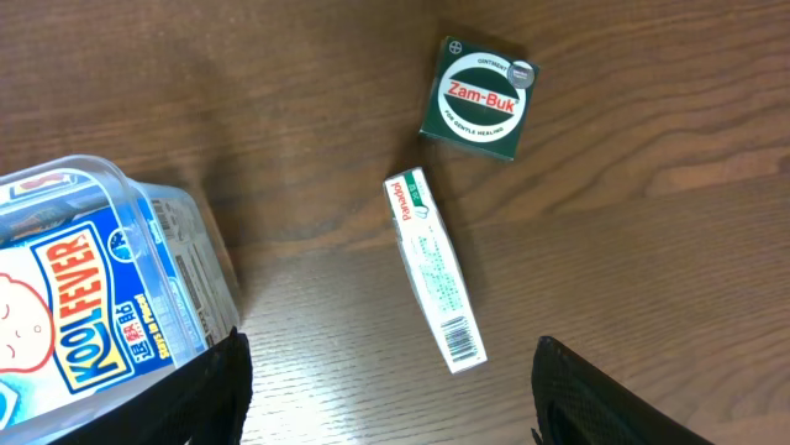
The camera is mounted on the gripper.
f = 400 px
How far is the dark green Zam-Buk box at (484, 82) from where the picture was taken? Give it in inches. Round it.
10 inches.
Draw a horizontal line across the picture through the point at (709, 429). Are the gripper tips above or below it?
Above.
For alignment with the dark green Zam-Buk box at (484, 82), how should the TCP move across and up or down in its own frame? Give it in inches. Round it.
2 inches right, then 2 inches up.
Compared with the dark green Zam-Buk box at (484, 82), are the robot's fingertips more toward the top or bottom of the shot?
Bottom.
